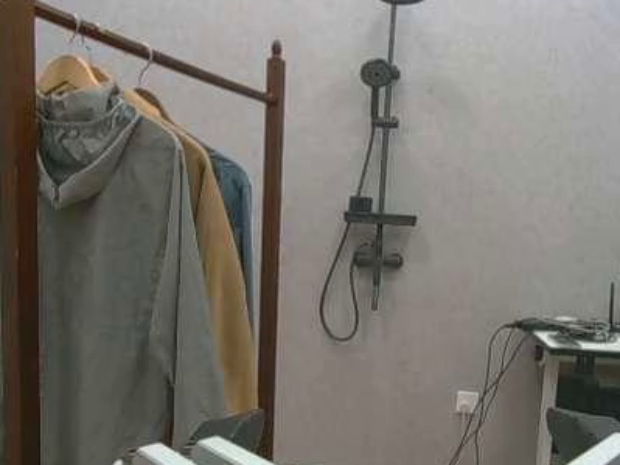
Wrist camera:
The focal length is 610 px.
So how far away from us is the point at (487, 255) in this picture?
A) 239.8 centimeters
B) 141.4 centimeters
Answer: A
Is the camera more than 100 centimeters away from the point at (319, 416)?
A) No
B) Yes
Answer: B
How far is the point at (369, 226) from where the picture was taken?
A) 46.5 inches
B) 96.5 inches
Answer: B
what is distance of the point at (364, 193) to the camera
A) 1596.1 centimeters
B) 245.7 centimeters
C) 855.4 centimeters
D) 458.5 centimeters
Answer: B
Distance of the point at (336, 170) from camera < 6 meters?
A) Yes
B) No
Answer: A
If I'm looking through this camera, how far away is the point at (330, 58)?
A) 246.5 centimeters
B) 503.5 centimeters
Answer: A
